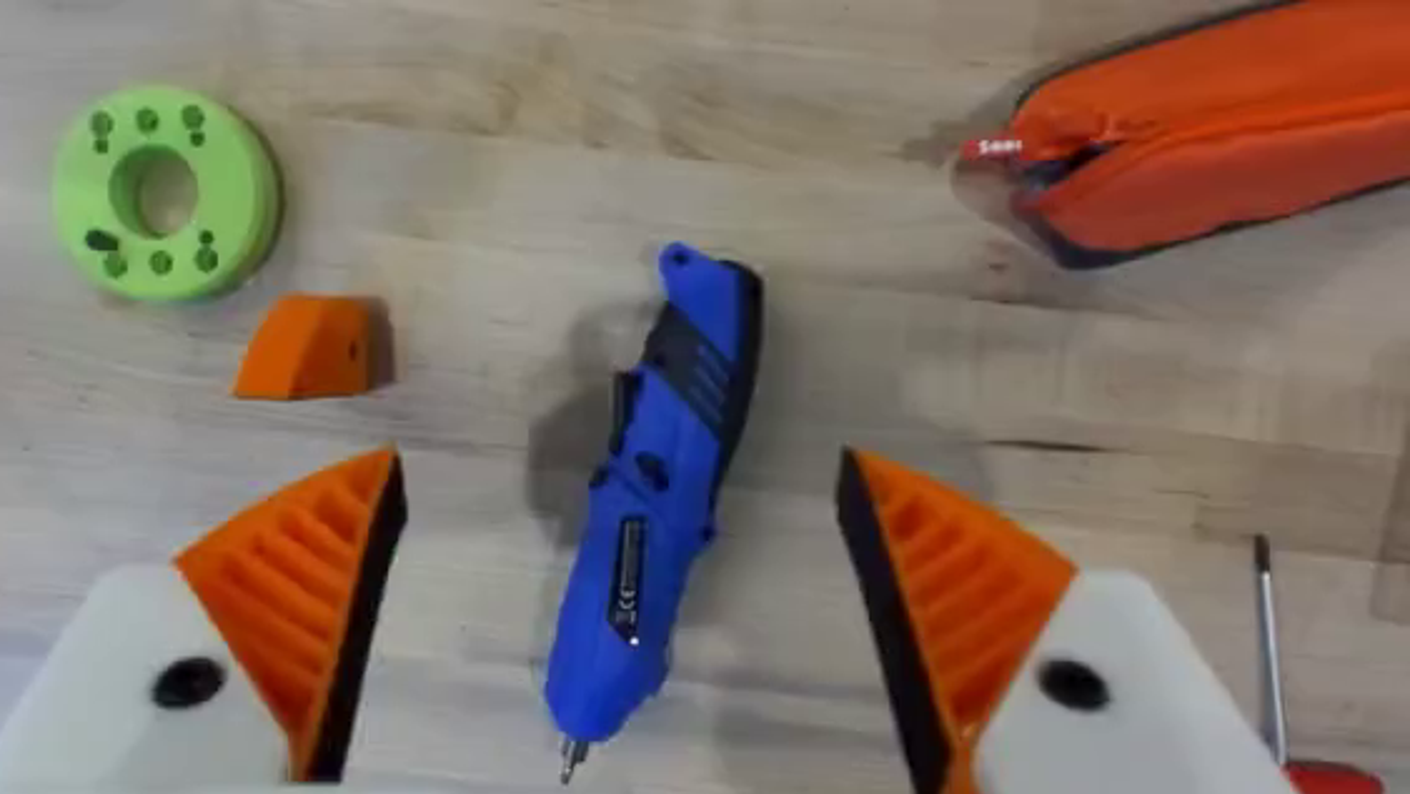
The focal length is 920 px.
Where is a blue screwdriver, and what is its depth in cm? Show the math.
Position in the image: (684, 391)
Opposite edges: (594, 743), (714, 262)
Apparent size = sqrt((714 - 594)^2 + (743 - 262)^2) = 496 px
True size ≈ 19.7 cm
Depth = focal length * true size / apparent size = 920 * 19.7 / 496 = 36.5 cm
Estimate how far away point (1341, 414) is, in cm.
38.6
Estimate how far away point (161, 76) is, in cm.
38.7
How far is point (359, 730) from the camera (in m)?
0.406
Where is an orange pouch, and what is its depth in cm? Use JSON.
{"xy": [1195, 136], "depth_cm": 29.7}
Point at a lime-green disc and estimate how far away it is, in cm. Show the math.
Position in the image: (149, 123)
Opposite edges: (56, 194), (279, 194)
Apparent size = 279 - 56 = 223 px
True size ≈ 8.9 cm
Depth = focal length * true size / apparent size = 920 * 8.9 / 223 = 36.7 cm
